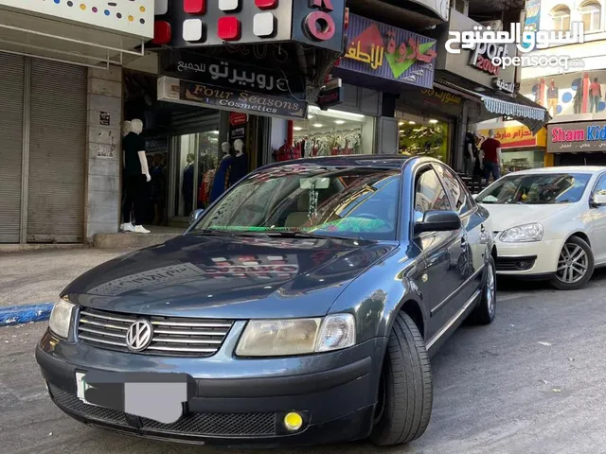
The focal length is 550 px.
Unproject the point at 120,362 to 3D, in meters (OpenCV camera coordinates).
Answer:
(-0.75, 0.56, 2.25)

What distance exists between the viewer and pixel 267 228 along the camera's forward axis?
11.3 feet

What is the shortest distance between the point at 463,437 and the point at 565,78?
2655cm

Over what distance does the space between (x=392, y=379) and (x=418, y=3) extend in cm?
1054

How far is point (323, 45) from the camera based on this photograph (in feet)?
28.0

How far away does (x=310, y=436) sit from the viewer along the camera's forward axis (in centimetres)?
223

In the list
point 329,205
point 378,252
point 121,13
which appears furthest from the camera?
point 121,13

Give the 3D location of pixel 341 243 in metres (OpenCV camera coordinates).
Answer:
(0.21, 0.09, 3.05)

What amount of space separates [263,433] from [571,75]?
2739cm

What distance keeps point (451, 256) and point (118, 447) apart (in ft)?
7.66

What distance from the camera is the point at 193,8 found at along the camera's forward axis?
809 cm

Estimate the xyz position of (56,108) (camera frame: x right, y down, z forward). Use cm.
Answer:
(-395, -191, 874)

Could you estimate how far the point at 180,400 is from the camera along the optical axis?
216 centimetres

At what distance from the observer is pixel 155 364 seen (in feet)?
7.21

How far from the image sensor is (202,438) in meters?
2.20

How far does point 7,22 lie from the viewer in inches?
278

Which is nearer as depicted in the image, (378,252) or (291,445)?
(291,445)

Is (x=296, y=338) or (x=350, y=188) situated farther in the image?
(x=350, y=188)

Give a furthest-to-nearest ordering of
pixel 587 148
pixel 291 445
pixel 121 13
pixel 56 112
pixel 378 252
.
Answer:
pixel 587 148 → pixel 56 112 → pixel 121 13 → pixel 378 252 → pixel 291 445

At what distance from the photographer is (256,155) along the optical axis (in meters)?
11.6

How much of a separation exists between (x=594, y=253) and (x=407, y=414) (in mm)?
5480

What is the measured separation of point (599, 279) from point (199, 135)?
871 cm

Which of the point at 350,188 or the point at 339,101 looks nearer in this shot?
the point at 350,188
